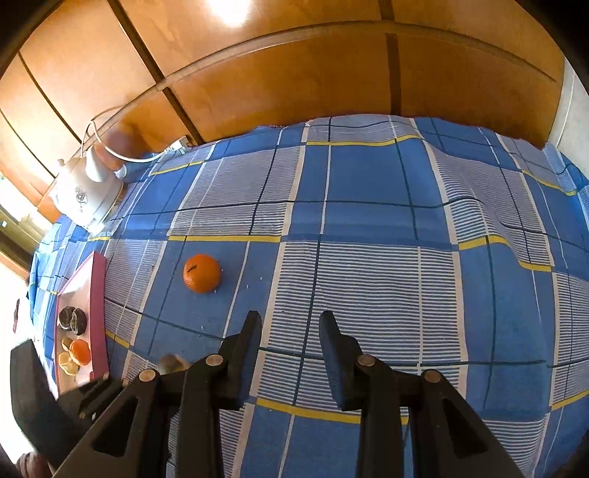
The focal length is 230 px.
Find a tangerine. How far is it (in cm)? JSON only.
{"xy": [201, 269], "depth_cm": 20.5}
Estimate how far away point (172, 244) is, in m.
0.273
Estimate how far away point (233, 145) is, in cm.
34.2
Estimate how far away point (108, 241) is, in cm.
33.0
